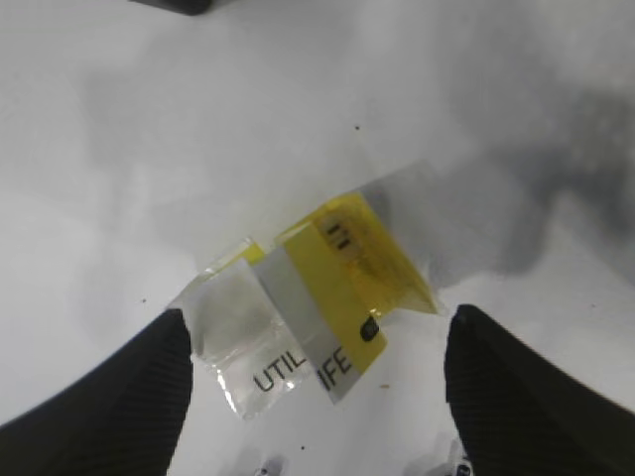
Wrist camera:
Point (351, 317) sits 12.2 cm from the camera.
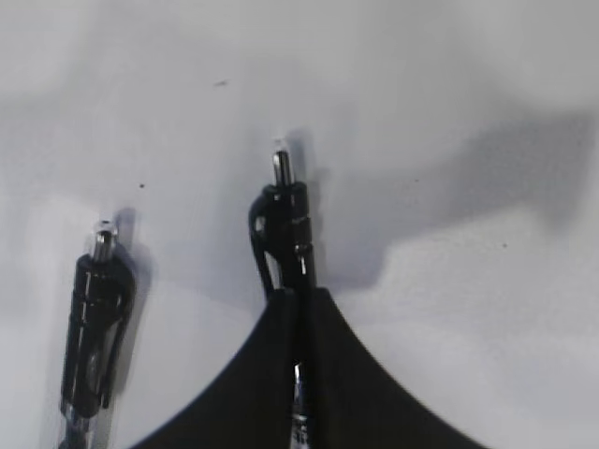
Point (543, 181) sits 11.6 cm from the camera.
